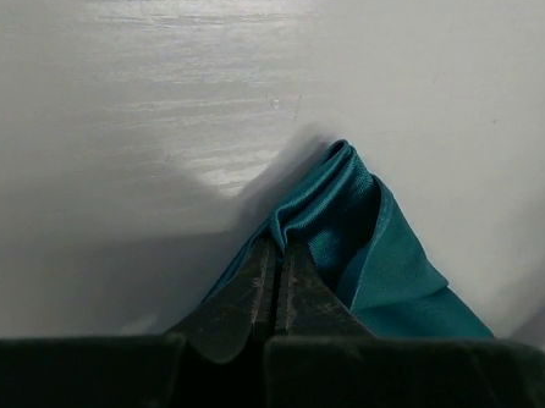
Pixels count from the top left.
Relative to the jaws, the side-to-side position of the narrow teal-green cloth case located at (340, 210) is 1.9 cm to the right.
